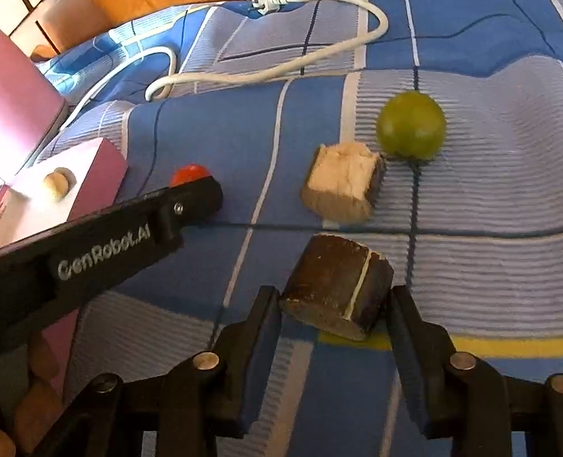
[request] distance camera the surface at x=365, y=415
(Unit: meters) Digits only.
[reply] 0.11
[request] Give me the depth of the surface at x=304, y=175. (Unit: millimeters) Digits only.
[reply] 172
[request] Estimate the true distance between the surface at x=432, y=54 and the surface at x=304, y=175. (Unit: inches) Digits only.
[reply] 5
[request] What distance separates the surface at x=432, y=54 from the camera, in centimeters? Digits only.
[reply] 19
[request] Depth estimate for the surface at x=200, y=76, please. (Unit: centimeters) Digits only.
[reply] 22
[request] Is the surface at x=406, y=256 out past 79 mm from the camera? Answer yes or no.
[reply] yes
